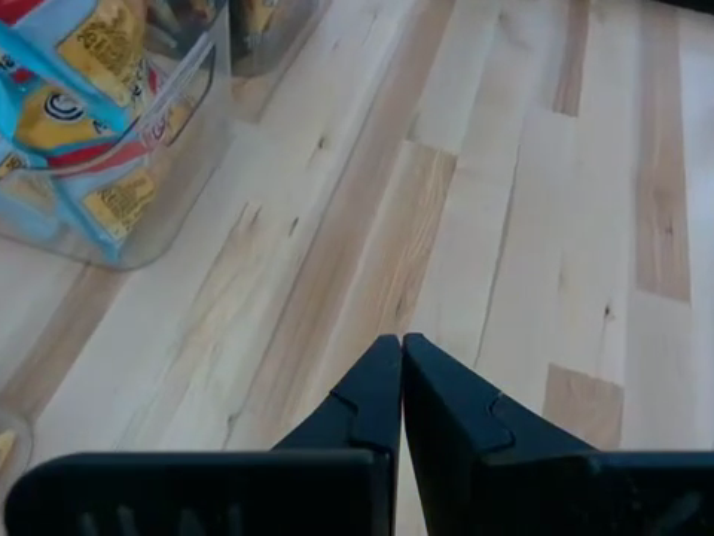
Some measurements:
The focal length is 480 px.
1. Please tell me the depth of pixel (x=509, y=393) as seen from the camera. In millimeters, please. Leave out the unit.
281
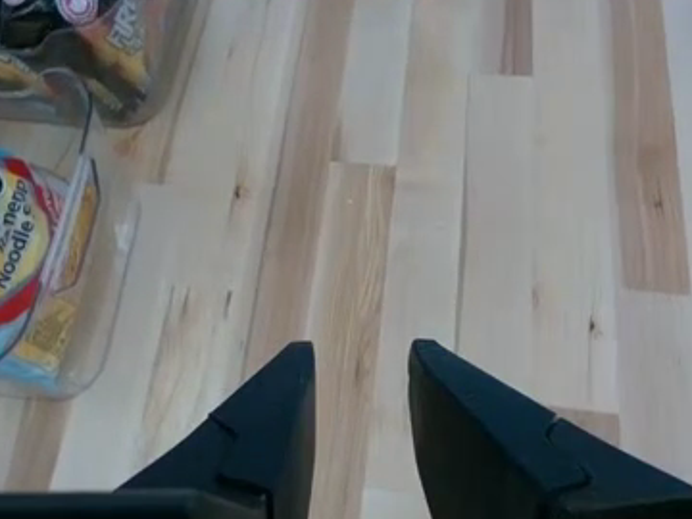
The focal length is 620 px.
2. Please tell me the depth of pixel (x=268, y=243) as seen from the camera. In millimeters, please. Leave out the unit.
398
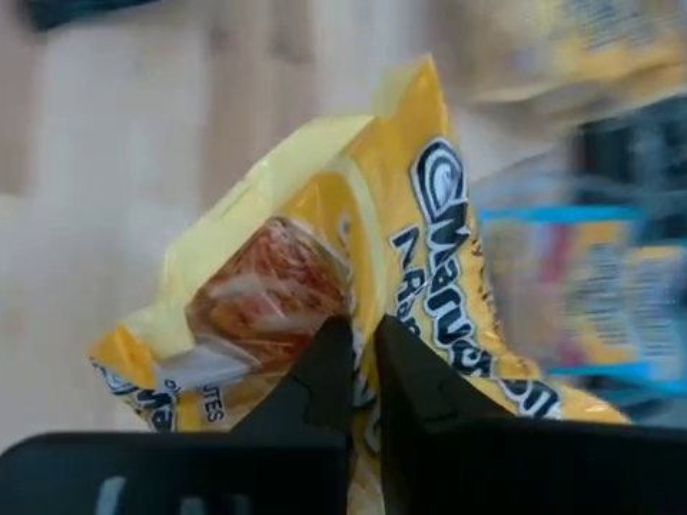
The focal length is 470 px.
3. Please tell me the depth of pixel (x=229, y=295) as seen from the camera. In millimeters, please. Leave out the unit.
103
